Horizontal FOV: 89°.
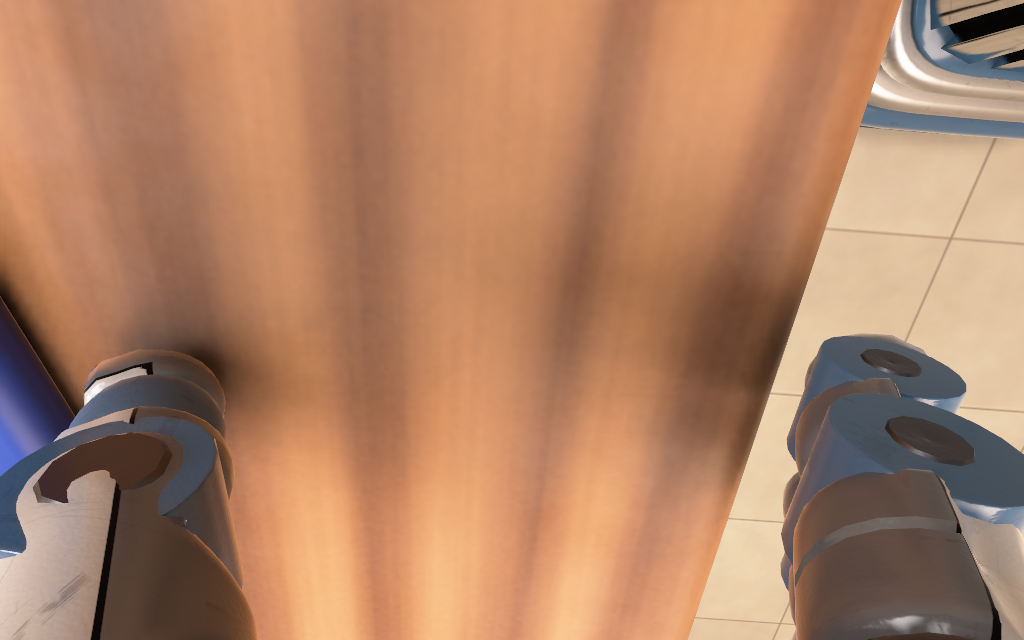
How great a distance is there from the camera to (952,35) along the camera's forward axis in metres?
0.535

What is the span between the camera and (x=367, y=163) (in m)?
0.096

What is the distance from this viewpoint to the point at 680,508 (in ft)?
0.425

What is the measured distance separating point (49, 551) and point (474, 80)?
0.282 ft

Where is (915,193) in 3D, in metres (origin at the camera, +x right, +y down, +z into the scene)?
(0.636, -0.199, 0.829)

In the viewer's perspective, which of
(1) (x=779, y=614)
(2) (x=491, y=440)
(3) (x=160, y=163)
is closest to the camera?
(3) (x=160, y=163)

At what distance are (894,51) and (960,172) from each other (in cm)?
39.3

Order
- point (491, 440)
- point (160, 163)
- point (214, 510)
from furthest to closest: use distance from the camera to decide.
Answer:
point (491, 440) → point (160, 163) → point (214, 510)

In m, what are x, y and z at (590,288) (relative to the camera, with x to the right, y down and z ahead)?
(0.016, -0.006, 0.105)

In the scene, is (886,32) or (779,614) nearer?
(886,32)

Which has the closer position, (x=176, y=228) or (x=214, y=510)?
(x=214, y=510)

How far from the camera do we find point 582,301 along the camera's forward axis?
106 mm

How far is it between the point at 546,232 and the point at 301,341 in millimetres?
57

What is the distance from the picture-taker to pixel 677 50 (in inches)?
3.42

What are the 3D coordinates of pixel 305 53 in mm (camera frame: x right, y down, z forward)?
(-35, -45, 88)

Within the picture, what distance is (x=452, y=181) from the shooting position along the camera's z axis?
0.097m

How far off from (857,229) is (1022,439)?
1.970 feet

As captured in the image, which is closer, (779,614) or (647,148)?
(647,148)

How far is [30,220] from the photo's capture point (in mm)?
102

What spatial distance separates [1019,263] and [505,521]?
113.4 centimetres

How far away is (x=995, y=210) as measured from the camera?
0.838m

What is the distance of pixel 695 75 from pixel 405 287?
2.56 inches

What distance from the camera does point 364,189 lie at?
0.098 metres
